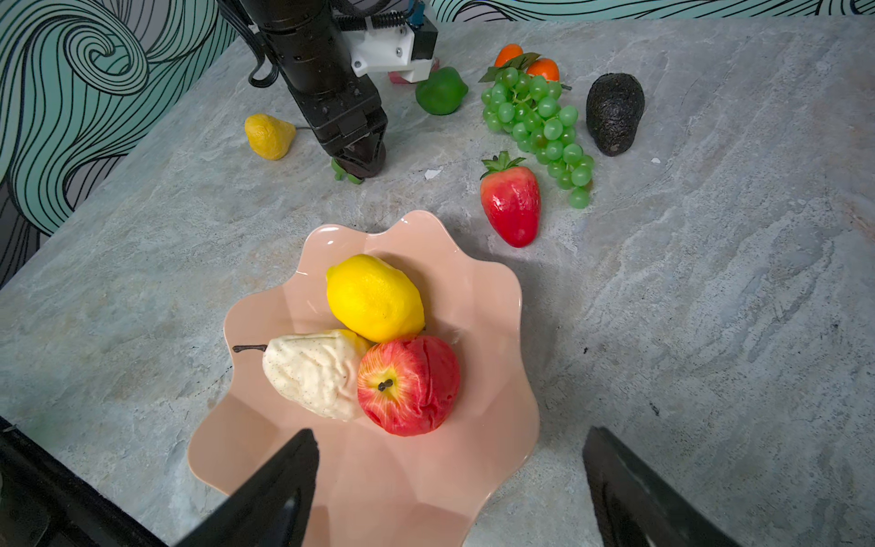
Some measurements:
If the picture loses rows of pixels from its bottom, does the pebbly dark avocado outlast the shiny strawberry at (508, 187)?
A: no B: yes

B: yes

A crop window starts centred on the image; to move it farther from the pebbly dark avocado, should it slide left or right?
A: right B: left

B: left

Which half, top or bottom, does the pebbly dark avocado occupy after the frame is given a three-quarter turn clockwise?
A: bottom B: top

B: top

